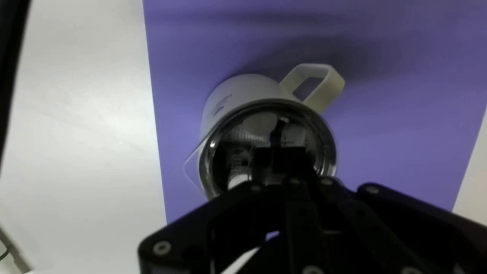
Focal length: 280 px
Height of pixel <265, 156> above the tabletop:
96mm.
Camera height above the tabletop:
245mm.
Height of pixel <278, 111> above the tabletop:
94mm.
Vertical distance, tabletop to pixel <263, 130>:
88mm.
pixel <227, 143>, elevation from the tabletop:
79mm.
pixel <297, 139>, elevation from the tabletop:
80mm.
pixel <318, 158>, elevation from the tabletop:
95mm.
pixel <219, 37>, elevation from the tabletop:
0mm.
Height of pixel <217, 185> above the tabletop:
95mm.
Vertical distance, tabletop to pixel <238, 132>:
82mm.
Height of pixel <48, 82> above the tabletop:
0mm.
